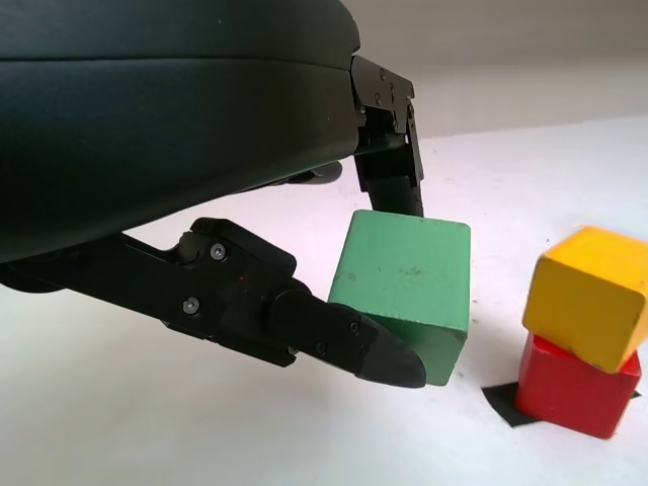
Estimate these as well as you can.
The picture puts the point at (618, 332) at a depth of 16.9 centimetres.
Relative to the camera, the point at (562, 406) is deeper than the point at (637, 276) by 3.6 centimetres.
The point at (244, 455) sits 19.8 centimetres from the camera.
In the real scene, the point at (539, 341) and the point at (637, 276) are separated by 5.3 centimetres, point to point.
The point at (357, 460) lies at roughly 19.3 centimetres from the camera.
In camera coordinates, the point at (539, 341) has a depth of 19.7 centimetres.
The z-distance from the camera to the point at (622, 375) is 18.0 centimetres.
